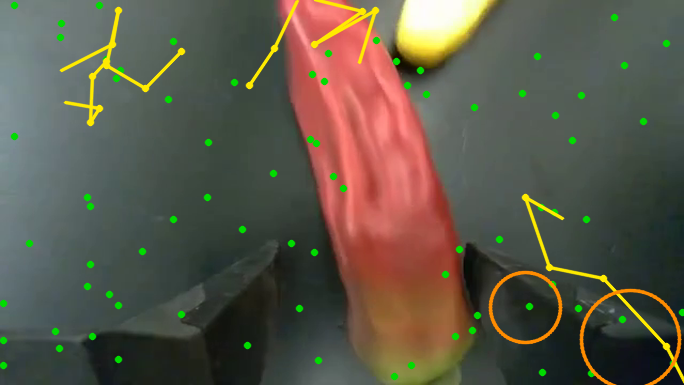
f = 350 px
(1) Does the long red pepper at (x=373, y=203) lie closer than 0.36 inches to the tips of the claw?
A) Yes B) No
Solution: B)
